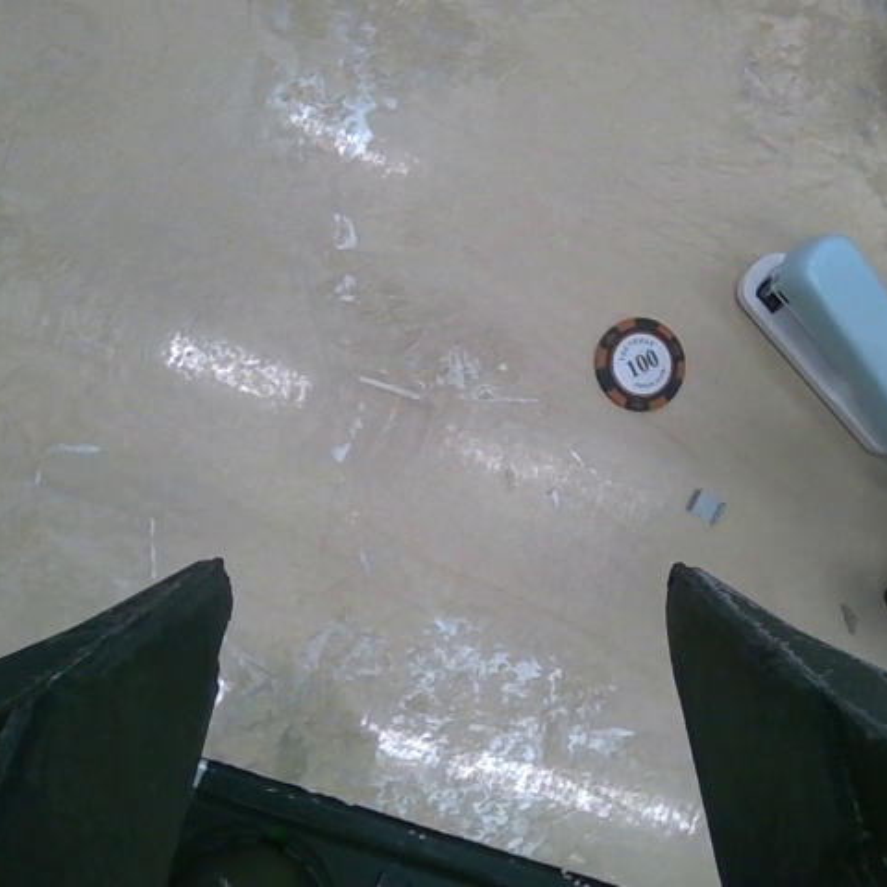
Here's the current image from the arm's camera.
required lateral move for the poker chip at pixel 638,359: right
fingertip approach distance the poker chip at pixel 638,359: 17.3 centimetres
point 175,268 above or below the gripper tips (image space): above
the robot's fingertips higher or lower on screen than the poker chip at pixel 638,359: lower
